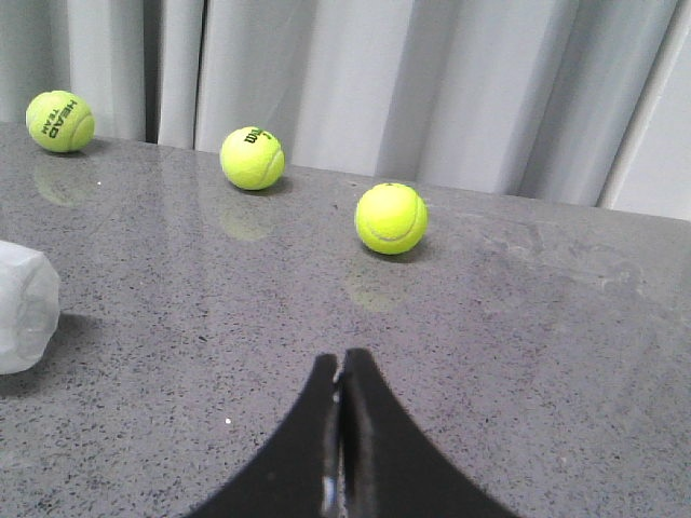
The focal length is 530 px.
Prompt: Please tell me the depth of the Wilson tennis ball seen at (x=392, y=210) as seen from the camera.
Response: Approximately 0.470 m

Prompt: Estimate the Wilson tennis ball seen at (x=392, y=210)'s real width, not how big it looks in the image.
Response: Approximately 0.066 m

